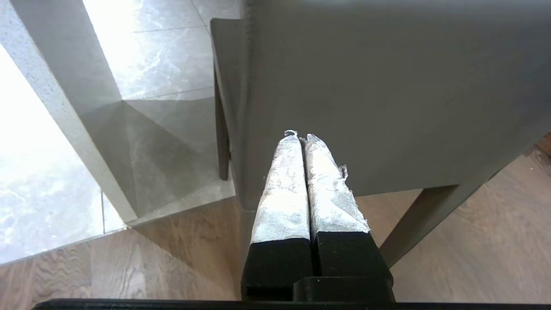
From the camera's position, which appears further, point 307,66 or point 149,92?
point 149,92

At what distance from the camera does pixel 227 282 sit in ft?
2.619

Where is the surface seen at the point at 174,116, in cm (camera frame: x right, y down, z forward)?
(-42.9, -17.6, 120.0)

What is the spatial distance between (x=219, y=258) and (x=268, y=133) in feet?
2.261

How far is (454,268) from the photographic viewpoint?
90.8 cm

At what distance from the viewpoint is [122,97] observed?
4.044ft

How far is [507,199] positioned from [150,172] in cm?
139.7

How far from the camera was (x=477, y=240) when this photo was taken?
983mm

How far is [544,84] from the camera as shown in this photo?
0.861ft

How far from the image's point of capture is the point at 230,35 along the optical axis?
47.3 cm

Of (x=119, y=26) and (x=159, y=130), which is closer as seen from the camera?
(x=159, y=130)

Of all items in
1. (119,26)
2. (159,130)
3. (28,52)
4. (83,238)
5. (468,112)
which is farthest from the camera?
(119,26)

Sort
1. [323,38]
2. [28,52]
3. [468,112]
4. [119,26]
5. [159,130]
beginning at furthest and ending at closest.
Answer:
[119,26], [159,130], [28,52], [468,112], [323,38]

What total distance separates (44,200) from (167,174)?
0.375 m

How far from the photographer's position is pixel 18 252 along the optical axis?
2.543 feet

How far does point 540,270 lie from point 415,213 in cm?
81.8

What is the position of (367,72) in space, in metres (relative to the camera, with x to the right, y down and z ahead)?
(0.071, -0.065, 0.213)

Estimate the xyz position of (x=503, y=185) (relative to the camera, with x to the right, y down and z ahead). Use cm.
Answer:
(96.1, 12.0, 116.3)

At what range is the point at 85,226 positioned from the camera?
33.32 inches

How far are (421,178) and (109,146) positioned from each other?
75.0 cm

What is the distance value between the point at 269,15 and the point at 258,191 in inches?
7.84

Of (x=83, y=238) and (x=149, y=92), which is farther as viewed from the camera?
(x=149, y=92)

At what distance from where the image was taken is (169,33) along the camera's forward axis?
161.8 centimetres
